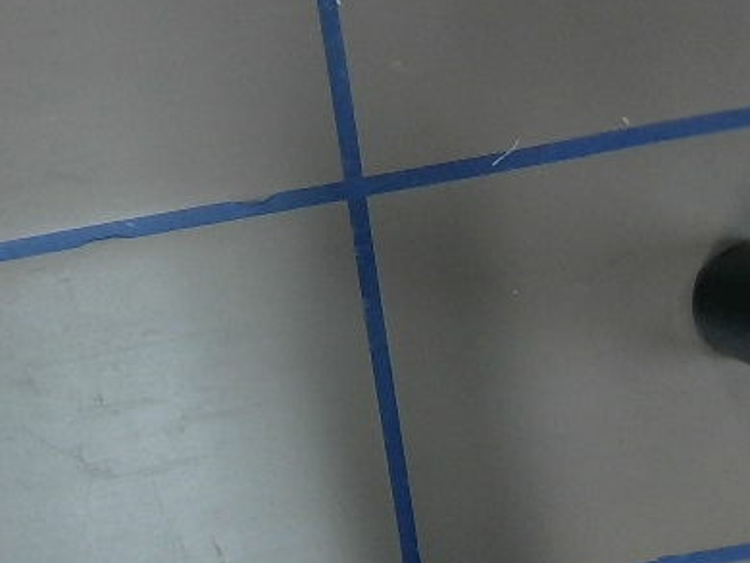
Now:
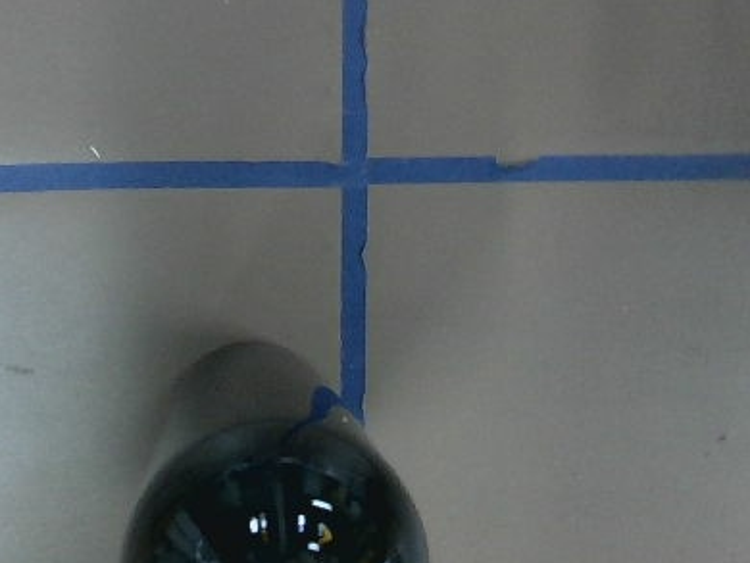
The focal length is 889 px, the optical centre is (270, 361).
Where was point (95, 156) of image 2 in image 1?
[625, 124]
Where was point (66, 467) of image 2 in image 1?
[618, 353]
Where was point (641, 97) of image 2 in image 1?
out of view
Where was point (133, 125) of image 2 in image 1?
[652, 97]
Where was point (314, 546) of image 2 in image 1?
out of view
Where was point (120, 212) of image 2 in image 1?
[646, 160]
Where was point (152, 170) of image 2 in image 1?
[667, 126]
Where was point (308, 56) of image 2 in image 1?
out of view
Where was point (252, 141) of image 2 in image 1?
[736, 94]
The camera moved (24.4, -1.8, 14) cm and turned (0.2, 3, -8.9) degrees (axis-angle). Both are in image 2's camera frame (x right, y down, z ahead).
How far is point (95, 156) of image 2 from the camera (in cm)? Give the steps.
In image 1: (625, 124)
Lens distortion: small
With the camera's turn undone = (625, 124) rotated by (-0.2, -3, 8.9) degrees = (603, 185)
Shift in x = 603 - 95 = 508 px
Pixels from centre = 603 - 270 = 333 px
Depth = (focal length · move right - pixels from centre · move ahead) / shift = (889 · 24.4 - 333 · 14) / 508 = (21691.6 - 4662) / 508 = 17029.6 / 508 = 33.5 cm
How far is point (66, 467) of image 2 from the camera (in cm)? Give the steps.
In image 1: (618, 353)
Lens distortion: small
With the camera's turn undone = (618, 353) rotated by (-0.2, -3, 8.9) degrees = (562, 406)
Shift in x = 562 - 66 = 496 px
Pixels from centre = 562 - 270 = 292 px
Depth = (focal length · move right - pixels from centre · move ahead) / shift = (889 · 24.4 - 292 · 14) / 496 = (21691.6 - 4088) / 496 = 17603.6 / 496 = 35.5 cm
